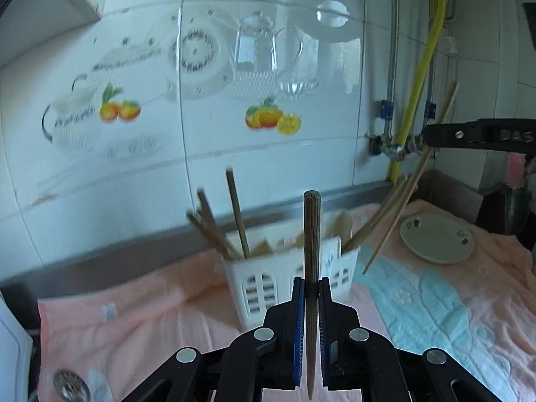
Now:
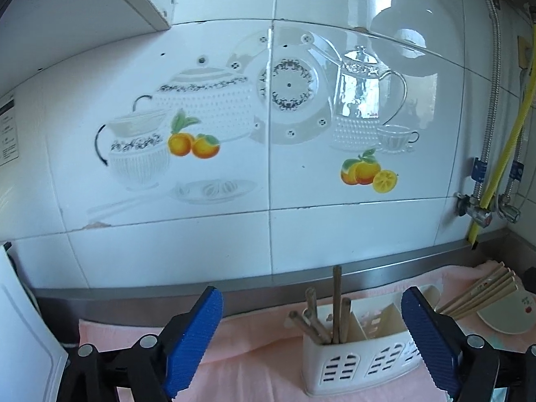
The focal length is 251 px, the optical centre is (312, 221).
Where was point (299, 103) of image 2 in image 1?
[204, 65]
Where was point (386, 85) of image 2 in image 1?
[282, 41]
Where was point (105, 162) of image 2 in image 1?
[50, 139]
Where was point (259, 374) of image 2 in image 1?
[196, 321]
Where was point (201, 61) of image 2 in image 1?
[124, 41]
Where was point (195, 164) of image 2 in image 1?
[122, 127]
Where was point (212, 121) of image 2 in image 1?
[134, 88]
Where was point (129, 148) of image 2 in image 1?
[69, 122]
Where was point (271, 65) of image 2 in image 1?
[180, 37]
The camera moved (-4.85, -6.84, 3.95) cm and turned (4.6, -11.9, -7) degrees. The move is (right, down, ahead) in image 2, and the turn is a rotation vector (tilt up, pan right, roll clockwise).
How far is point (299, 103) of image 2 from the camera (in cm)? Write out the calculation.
Match in image 1: (204, 65)
Lens distortion: too large to triangulate
Estimated depth ≈ 28.4 cm
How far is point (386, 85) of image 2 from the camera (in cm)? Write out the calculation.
Match in image 1: (282, 41)
Lens distortion: too large to triangulate
Estimated depth ≈ 30.3 cm
